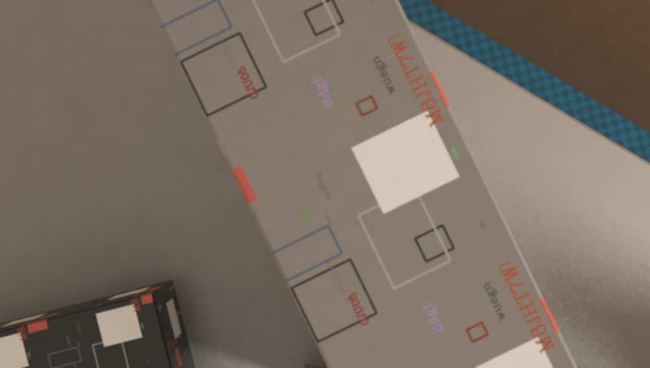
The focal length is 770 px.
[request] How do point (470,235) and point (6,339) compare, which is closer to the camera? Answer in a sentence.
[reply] When point (470,235) and point (6,339) are compared by distance to the camera, the closer is point (470,235).
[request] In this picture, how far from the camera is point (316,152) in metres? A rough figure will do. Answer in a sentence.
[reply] The camera is separated from point (316,152) by 0.18m.
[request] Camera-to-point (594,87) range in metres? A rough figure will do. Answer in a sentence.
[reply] From where the picture was taken, point (594,87) is about 1.34m away.
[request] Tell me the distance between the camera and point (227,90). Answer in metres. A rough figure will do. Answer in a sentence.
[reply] The photo places point (227,90) at a depth of 0.18m.
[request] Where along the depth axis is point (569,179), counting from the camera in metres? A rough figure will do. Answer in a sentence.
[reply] From the viewpoint of this photo, point (569,179) is 0.48m away.
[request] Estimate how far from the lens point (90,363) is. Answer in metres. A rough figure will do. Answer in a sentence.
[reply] Looking through the camera, point (90,363) is about 0.43m away.
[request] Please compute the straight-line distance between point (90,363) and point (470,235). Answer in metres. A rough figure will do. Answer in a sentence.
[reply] The actual distance between point (90,363) and point (470,235) is close to 0.31m.
